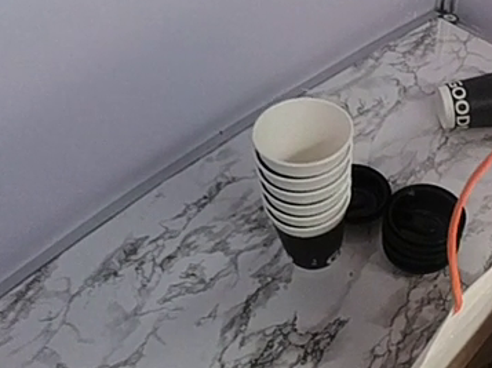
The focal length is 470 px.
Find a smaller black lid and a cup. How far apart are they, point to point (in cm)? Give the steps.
Smaller black lid: at (370, 197), depth ≈ 58.4 cm
Cup: at (483, 101), depth ≈ 59.4 cm
Difference across the image ≈ 20.7 cm
Depth difference = 59.4 - 58.4 = 1.0 cm
Straight-line distance = √(difference across the image² + depth difference²) = √(20.7² + 1.0²) = 20.7 cm
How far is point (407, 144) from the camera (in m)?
0.642
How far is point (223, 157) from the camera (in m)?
0.656
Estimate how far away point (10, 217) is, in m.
0.526
